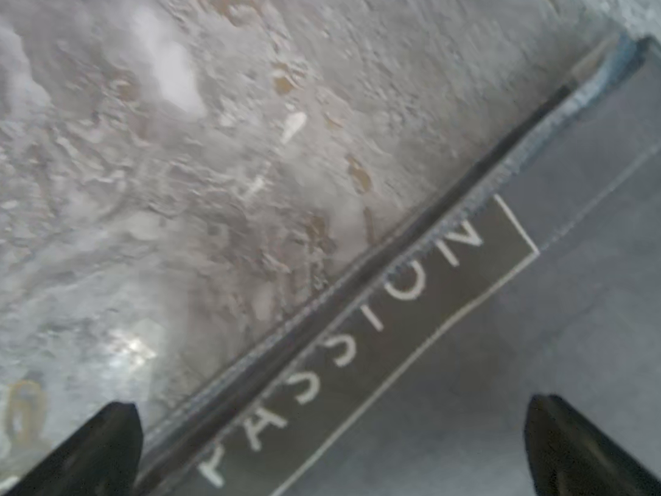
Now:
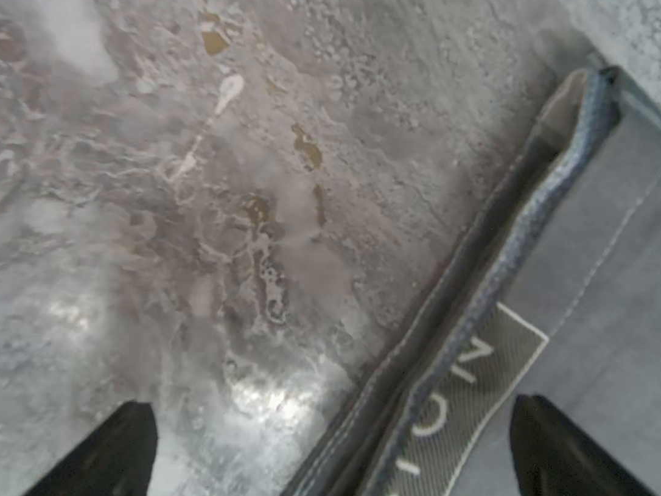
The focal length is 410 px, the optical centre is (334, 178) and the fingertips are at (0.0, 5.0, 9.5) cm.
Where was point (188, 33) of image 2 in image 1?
[262, 79]
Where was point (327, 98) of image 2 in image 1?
[376, 132]
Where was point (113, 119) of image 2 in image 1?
[201, 147]
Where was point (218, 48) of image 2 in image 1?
[286, 90]
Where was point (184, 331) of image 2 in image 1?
[248, 332]
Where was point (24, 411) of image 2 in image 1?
[112, 393]
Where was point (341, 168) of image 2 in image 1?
[388, 192]
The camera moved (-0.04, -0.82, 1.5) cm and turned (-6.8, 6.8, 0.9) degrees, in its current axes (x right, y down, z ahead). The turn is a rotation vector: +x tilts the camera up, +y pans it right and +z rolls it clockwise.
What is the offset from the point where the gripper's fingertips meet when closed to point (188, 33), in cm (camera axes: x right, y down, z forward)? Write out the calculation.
In image 1: (262, 79)
Lens distortion: small
With the camera's turn undone = (262, 79) rotated by (6.8, -6.8, -0.9) degrees = (205, 23)
Shift in x = 205 - 188 = 17 px
Pixels from centre = 205 - 334 = -129 px
Depth = (focal length * move right - pixels from centre * move ahead) / shift = (410 * (-0.04) - (-129) * 1.5) / 17 = (-16.4 - (-193.5)) / 17 = 177.1 / 17 = 10.4 cm
Right of the camera ≈ -3.7 cm
Down from the camera ≈ -3.5 cm
From the fingertips = (right, down, depth) - fingertips = (-3.7, -3.5, 10.4) - (0.0, 5.0, 9.5) = (-3.7, -8.5, 0.9) cm
Between the fingers? no
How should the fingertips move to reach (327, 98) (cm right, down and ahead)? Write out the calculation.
In image 1: (376, 132)
Lens distortion: small, but non-square pixels can throw off triangulation
Depth by eye ≈ 10.7 cm
Right of the camera ≈ -0.2 cm
Down from the camera ≈ -1.9 cm
From the fingertips = (right, down, depth) - fingertips = (-0.2, -1.9, 10.7) - (0.0, 5.0, 9.5) = (-0.2, -6.9, 1.2) cm
Between the fingers? no
